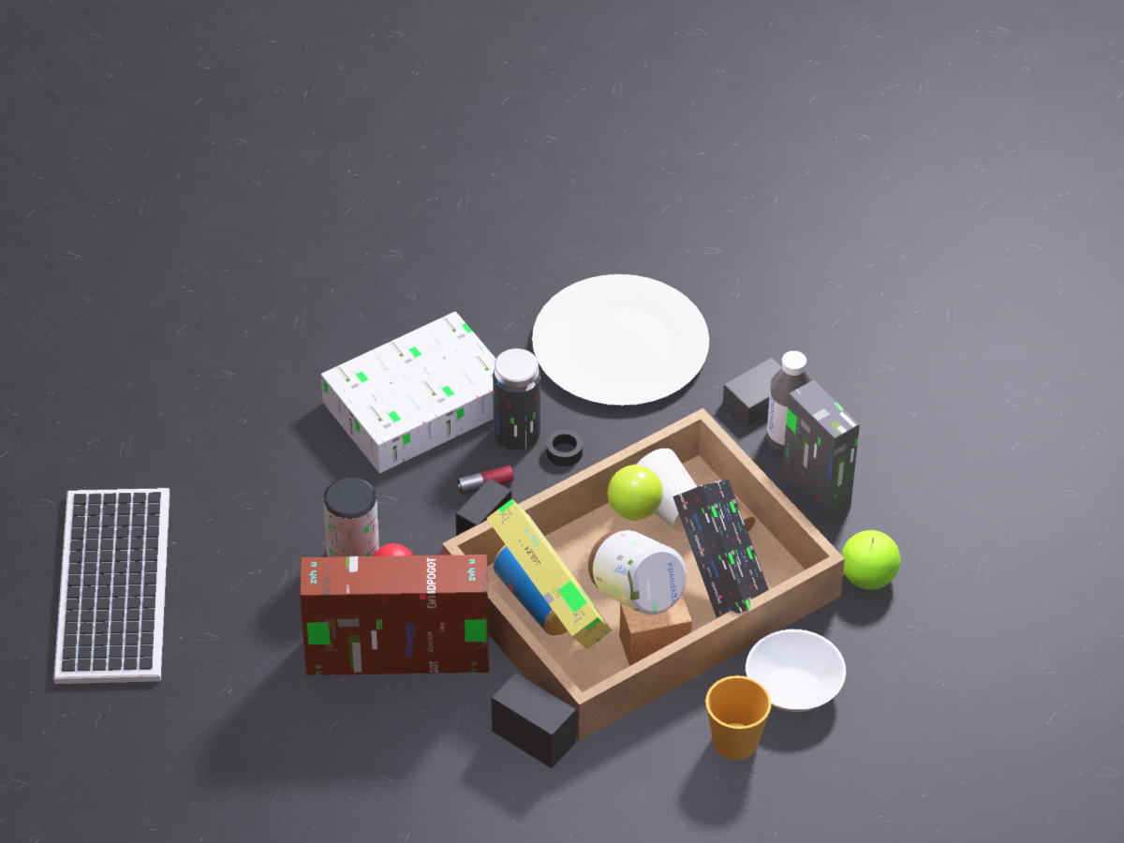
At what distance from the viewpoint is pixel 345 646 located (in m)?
4.29

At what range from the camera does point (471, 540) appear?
172.58 inches

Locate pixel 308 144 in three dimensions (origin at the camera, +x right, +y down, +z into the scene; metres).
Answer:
(-0.356, -0.389, 4.942)

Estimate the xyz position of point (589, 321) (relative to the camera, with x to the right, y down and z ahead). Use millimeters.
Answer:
(37, -134, 4718)

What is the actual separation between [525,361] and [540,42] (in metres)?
0.76

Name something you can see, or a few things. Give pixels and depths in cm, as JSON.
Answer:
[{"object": "box", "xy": [652, 629], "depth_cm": 429.4}, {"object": "can", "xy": [350, 518], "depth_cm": 434.4}]

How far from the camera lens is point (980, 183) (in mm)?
4901

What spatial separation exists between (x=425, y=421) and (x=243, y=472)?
24.7cm

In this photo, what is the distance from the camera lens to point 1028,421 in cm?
461.3

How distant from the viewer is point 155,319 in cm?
472.0

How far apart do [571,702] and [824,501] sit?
0.47 metres

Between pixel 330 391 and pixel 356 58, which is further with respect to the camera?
pixel 356 58

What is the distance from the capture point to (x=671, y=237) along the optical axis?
4828mm

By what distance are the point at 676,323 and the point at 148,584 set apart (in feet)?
2.66

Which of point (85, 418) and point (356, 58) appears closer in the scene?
point (85, 418)

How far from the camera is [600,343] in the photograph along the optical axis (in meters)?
4.69

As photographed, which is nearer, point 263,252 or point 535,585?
point 535,585

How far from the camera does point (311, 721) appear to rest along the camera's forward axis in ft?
14.06
